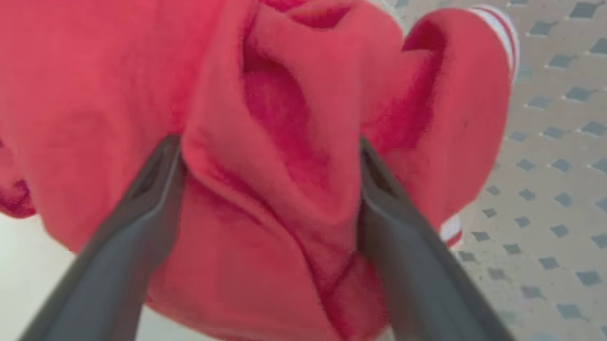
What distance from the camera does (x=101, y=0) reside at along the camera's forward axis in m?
0.094

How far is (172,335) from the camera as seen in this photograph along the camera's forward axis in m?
0.177

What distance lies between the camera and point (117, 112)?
95 millimetres

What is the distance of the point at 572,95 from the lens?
0.420 ft

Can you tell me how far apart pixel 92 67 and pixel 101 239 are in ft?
0.152

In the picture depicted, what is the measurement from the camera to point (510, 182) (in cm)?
16.4

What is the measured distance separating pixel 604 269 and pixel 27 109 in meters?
0.169

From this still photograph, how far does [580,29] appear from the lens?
115 mm

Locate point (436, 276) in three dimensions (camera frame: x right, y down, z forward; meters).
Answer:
(0.021, 0.017, 0.067)

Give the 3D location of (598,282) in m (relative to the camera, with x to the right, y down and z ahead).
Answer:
(0.087, 0.033, 0.125)

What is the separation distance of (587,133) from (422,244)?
0.094 m

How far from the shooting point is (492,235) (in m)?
0.166

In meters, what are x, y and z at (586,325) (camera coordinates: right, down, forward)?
(0.080, 0.044, 0.121)

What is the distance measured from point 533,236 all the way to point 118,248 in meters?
0.141

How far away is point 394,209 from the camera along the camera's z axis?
79 millimetres

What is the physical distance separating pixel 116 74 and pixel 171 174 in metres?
0.030

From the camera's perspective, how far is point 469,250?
170mm
